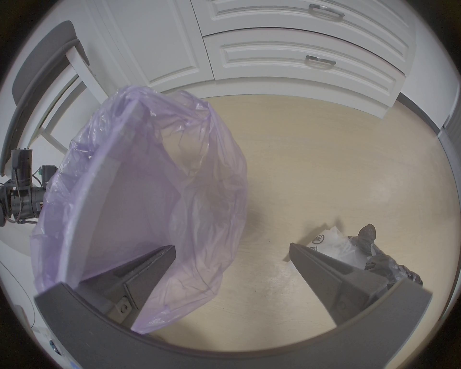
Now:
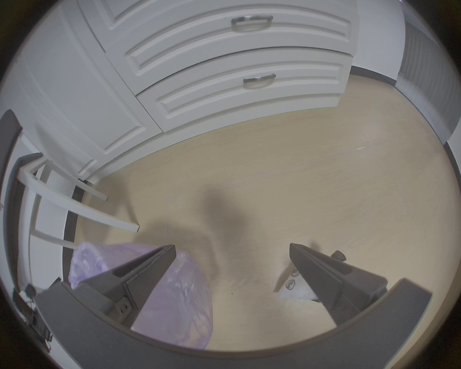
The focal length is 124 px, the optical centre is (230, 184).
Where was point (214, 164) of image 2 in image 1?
[256, 119]
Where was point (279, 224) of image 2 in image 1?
[308, 188]
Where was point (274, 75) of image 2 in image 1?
[335, 62]
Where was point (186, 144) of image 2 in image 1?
[232, 98]
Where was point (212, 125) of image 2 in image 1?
[263, 89]
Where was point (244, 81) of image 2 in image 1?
[307, 57]
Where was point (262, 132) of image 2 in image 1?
[309, 109]
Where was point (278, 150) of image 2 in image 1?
[322, 128]
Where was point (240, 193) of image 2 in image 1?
[276, 148]
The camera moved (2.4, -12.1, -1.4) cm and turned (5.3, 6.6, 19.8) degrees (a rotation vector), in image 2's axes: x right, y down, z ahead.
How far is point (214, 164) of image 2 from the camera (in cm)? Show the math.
Same point in image 1: (256, 119)
Lens distortion: too large to triangulate
Depth by eye ≈ 41.9 cm
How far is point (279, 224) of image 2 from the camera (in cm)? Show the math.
Same point in image 1: (308, 188)
Lens distortion: too large to triangulate
Depth by eye ≈ 29.0 cm
